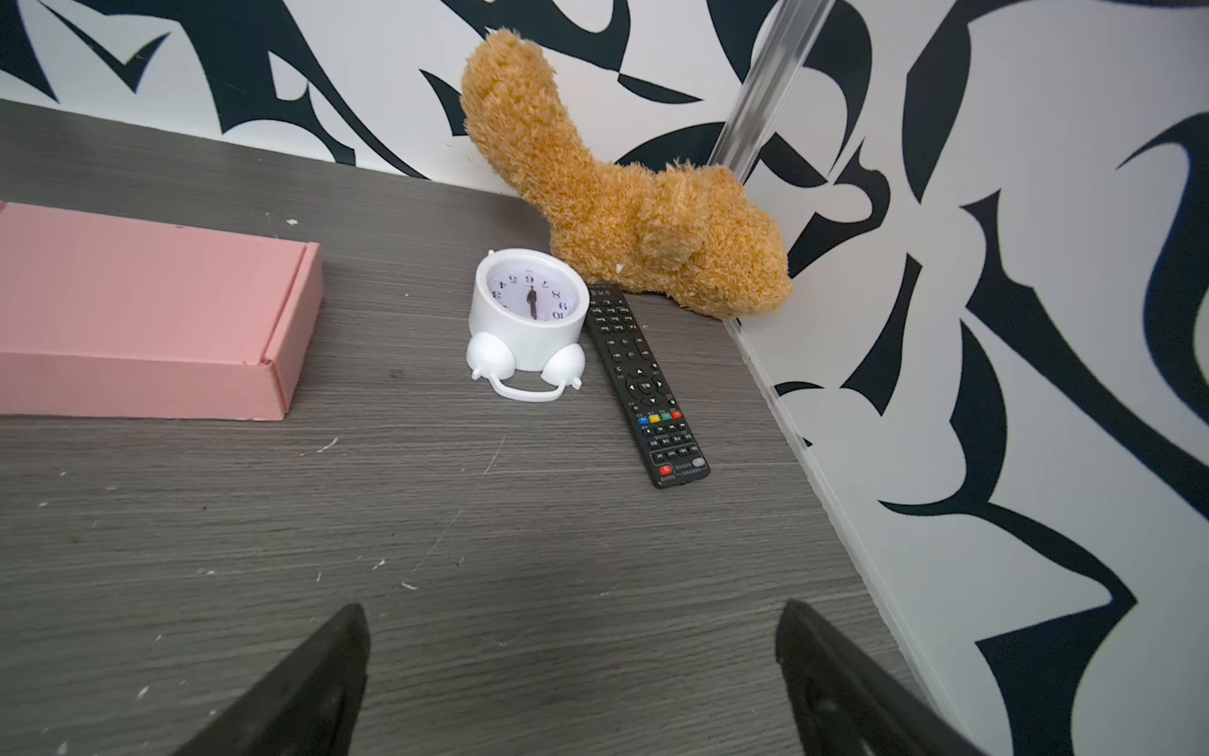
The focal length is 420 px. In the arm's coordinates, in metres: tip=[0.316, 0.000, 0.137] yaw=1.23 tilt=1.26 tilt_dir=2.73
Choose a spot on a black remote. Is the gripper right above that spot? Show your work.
Black remote: at (674, 460)
Going straight down, the gripper lands at: (517, 726)
Gap right in the picture ~ 0.090 m
Gap up in the picture ~ 0.139 m
Picture right, in the arm's axes = (cos(yaw), sin(yaw)) = (cos(1.23), sin(1.23)) = (0.334, 0.942)
Picture up, in the arm's axes = (-sin(yaw), cos(yaw)) = (-0.942, 0.334)
Move = gap right * picture right + gap up * picture up = 0.090 * (0.334, 0.942) + 0.139 * (-0.942, 0.334) = (-0.101, 0.131) m
Goal = tip + move = (0.316, 0.000) + (-0.101, 0.131) = (0.215, 0.131) m
Length of the move = sqrt((-0.101)**2 + 0.131**2) = 0.165 m
Lined up (within 0.02 m)? 0.165 >= 0.02, so no
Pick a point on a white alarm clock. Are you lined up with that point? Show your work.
White alarm clock: at (531, 295)
Going straight down, the gripper lands at: (517, 726)
Gap right in the picture ~ -0.023 m, after correcting for the viewing angle (in raw pixels, the point is right of the landing spot)
Gap up in the picture ~ 0.248 m
Picture right, in the arm's axes = (cos(yaw), sin(yaw)) = (cos(1.23), sin(1.23)) = (0.334, 0.942)
Picture up, in the arm's axes = (-sin(yaw), cos(yaw)) = (-0.942, 0.334)
Move = gap right * picture right + gap up * picture up = -0.023 * (0.334, 0.942) + 0.248 * (-0.942, 0.334) = (-0.241, 0.061) m
Goal = tip + move = (0.316, 0.000) + (-0.241, 0.061) = (0.075, 0.061) m
Length of the move = sqrt((-0.241)**2 + 0.061**2) = 0.249 m
Lined up (within 0.02 m)? 0.249 >= 0.02, so no
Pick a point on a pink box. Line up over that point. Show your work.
Pink box: at (157, 319)
Going straight down, the gripper lands at: (517, 726)
Gap right in the picture ~ -0.208 m
Gap up in the picture ~ 0.141 m
Picture right, in the arm's axes = (cos(yaw), sin(yaw)) = (cos(1.23), sin(1.23)) = (0.334, 0.942)
Picture up, in the arm's axes = (-sin(yaw), cos(yaw)) = (-0.942, 0.334)
Move = gap right * picture right + gap up * picture up = -0.208 * (0.334, 0.942) + 0.141 * (-0.942, 0.334) = (-0.202, -0.149) m
Goal = tip + move = (0.316, 0.000) + (-0.202, -0.149) = (0.114, -0.149) m
Length of the move = sqrt((-0.202)**2 + (-0.149)**2) = 0.251 m
Lined up before moving (within 0.02 m)? 0.251 >= 0.02, so no
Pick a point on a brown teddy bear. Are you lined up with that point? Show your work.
Brown teddy bear: at (669, 232)
Going straight down, the gripper lands at: (517, 726)
Gap right in the picture ~ 0.076 m
Gap up in the picture ~ 0.283 m
Picture right, in the arm's axes = (cos(yaw), sin(yaw)) = (cos(1.23), sin(1.23)) = (0.334, 0.942)
Picture up, in the arm's axes = (-sin(yaw), cos(yaw)) = (-0.942, 0.334)
Move = gap right * picture right + gap up * picture up = 0.076 * (0.334, 0.942) + 0.283 * (-0.942, 0.334) = (-0.241, 0.166) m
Goal = tip + move = (0.316, 0.000) + (-0.241, 0.166) = (0.075, 0.166) m
Length of the move = sqrt((-0.241)**2 + 0.166**2) = 0.293 m
Lined up (within 0.02 m)? 0.293 >= 0.02, so no
